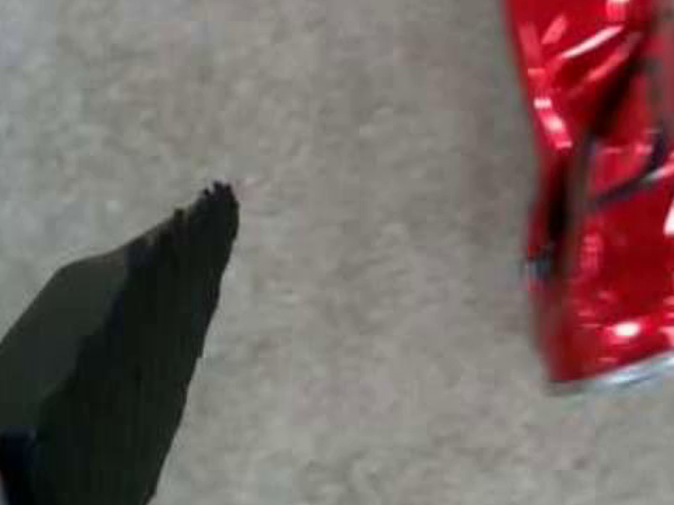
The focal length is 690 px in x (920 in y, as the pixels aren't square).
is the surface at (219, 45) behind the crushed red can @ (615, 129) depth-wise
Answer in JSON.
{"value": true}
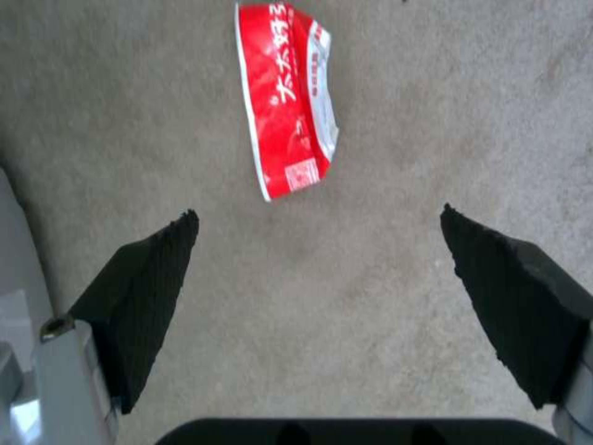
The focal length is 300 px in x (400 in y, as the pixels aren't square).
is the surface at (482, 256) behind the carton @ (285, 99) depth-wise
Answer in JSON.
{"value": false}
